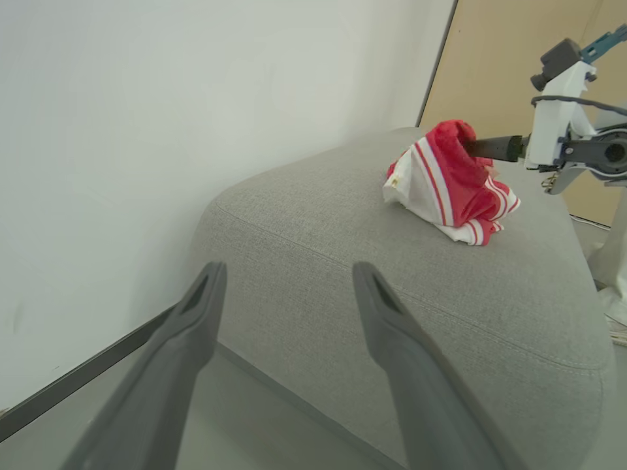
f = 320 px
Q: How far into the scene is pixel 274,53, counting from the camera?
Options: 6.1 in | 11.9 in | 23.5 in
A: 23.5 in
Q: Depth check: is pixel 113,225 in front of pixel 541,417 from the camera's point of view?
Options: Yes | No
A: No
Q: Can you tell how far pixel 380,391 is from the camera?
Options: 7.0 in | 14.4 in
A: 14.4 in
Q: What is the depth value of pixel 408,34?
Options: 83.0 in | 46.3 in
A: 46.3 in
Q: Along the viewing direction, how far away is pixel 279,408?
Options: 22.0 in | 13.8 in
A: 22.0 in
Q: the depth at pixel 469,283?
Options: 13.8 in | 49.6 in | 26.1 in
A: 13.8 in
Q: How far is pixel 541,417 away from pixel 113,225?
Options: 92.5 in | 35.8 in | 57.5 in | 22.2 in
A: 22.2 in
